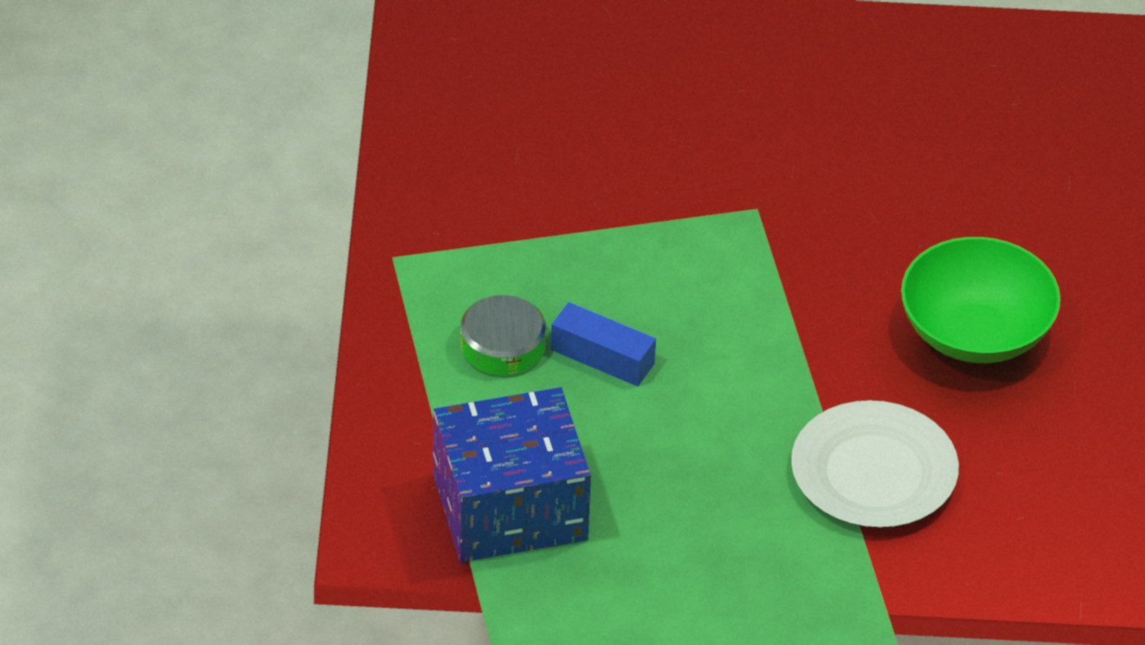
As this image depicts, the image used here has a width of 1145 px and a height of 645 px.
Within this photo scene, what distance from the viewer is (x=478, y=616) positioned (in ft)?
19.360

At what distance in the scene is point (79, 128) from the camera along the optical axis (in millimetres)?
6415

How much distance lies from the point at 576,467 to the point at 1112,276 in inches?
26.00

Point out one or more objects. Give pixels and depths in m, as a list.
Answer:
- box (511, 474): 4.940 m
- block (603, 344): 5.138 m

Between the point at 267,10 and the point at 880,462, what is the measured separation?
5.637 feet

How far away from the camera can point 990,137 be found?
540.2 centimetres

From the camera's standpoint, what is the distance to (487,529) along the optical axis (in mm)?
4963

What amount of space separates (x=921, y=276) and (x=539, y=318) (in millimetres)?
391

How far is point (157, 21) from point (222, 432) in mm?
699

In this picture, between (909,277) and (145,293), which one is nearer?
(909,277)

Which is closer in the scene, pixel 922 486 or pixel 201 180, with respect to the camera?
pixel 922 486

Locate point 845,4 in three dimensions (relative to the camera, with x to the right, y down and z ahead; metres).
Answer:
(0.291, -0.339, 5.533)

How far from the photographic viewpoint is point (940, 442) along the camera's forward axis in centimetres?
509.2

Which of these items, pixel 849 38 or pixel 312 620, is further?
pixel 312 620

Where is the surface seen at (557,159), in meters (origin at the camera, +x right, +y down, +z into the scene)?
(-0.016, -0.169, 5.365)

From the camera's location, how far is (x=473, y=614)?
19.368 ft

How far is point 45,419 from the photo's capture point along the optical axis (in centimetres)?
608.8

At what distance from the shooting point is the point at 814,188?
17.538 ft
